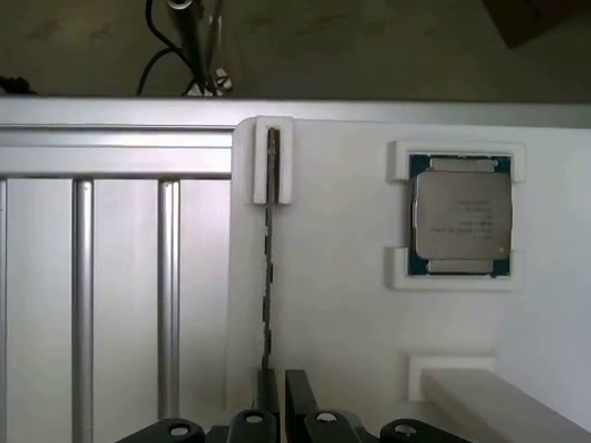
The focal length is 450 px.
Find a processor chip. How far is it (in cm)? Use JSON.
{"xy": [462, 193], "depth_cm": 18.9}
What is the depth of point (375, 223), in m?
0.201
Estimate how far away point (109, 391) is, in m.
0.206
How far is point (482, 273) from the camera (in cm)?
19.1
